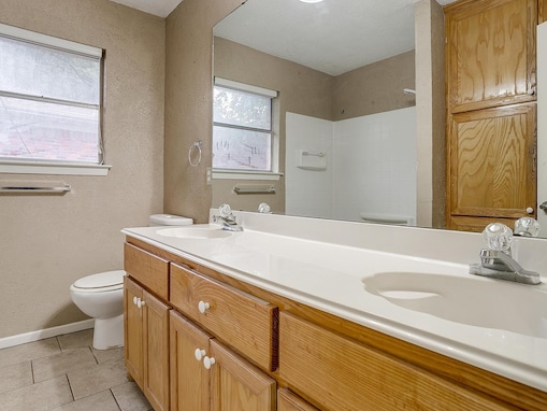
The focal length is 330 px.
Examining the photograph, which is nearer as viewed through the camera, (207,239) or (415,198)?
(415,198)

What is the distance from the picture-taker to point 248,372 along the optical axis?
32.2 inches

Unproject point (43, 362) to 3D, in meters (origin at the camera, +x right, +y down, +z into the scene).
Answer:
(-1.38, 0.94, 2.07)

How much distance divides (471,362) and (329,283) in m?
0.34

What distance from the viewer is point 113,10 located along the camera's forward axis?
2.51 meters

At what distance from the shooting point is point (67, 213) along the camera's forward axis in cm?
241

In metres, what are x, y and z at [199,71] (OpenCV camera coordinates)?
(-0.50, -0.91, 2.23)

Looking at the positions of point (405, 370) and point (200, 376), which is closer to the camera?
point (405, 370)

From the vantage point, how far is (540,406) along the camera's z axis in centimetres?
36

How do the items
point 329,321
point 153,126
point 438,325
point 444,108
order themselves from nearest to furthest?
point 438,325
point 329,321
point 444,108
point 153,126

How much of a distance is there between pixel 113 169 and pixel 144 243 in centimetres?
128

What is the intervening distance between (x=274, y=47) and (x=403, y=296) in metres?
1.29

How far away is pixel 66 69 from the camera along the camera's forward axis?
243 centimetres

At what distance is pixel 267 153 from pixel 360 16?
0.76 m

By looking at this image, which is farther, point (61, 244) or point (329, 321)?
point (61, 244)

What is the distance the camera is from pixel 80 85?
8.13 feet

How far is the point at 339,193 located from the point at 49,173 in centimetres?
206

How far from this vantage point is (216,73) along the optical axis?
79.8 inches

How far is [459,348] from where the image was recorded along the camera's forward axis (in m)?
0.43

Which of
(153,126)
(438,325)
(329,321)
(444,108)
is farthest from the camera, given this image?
(153,126)

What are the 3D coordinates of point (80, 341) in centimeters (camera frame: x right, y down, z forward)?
(-131, 92, 234)

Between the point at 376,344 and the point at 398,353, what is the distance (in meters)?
0.04

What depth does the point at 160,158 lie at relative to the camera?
279 centimetres
